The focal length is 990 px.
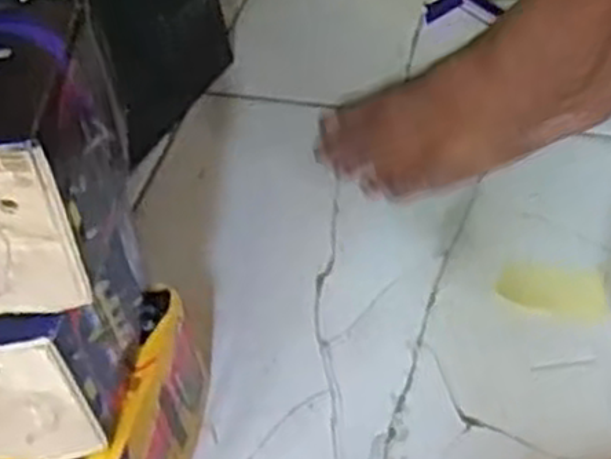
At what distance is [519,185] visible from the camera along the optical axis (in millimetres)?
759

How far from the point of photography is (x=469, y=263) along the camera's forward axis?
2.347 ft

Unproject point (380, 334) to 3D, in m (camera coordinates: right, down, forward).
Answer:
(0.054, 0.074, 0.695)

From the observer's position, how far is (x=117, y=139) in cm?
51.9

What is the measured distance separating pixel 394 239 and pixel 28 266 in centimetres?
32.7

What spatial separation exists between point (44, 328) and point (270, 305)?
0.867 ft

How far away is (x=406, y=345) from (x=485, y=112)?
0.170 metres

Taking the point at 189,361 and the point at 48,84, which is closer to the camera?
the point at 48,84

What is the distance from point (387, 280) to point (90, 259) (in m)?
0.296

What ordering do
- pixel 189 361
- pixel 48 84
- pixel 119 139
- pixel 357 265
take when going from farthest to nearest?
pixel 357 265 > pixel 189 361 > pixel 119 139 > pixel 48 84

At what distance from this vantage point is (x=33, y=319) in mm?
483

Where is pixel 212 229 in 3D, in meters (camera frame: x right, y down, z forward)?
(-0.068, 0.000, 0.785)

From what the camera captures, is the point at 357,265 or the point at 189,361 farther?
the point at 357,265

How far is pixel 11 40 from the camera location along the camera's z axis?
453 millimetres

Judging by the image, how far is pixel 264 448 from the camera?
653 millimetres

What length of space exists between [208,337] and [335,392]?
0.105m

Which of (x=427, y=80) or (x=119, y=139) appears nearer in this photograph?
(x=119, y=139)

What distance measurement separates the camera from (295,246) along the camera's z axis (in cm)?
75.9

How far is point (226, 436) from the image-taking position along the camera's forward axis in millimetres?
663

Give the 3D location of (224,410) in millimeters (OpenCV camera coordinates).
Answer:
(-51, 120, 677)

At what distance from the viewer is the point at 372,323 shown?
703 mm

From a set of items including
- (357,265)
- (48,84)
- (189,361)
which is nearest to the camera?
(48,84)

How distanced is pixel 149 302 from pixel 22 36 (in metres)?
0.197
